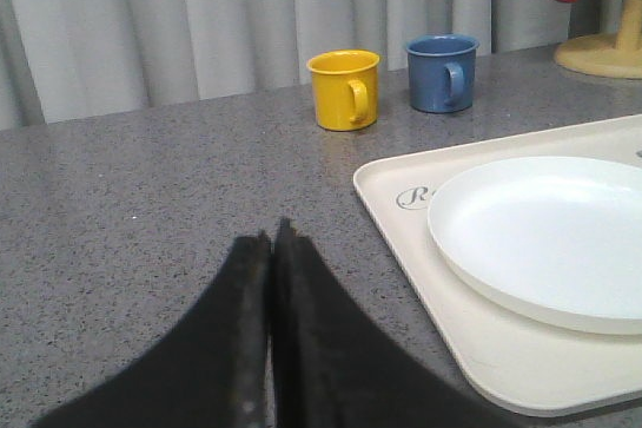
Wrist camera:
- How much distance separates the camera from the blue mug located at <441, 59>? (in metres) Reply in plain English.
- Relative to the camera, the blue mug located at <441, 59> sits at a depth of 0.606 m.
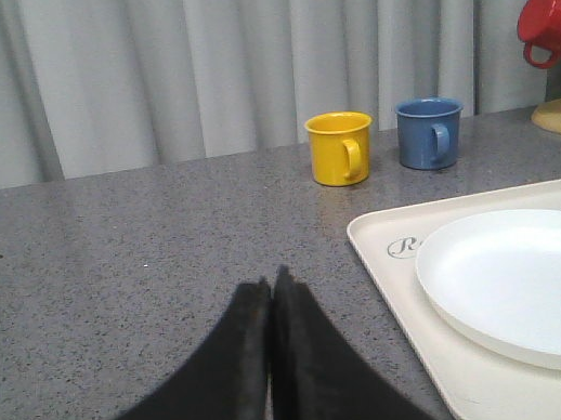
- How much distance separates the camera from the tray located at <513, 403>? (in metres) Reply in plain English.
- Relative to the camera, the tray located at <513, 403> sits at a depth of 0.306 m.
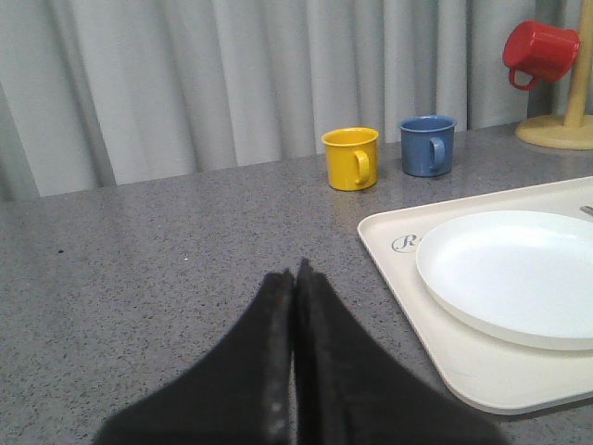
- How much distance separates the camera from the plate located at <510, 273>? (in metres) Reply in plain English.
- Relative to the camera, the plate located at <510, 273> sits at a depth of 0.407 m.
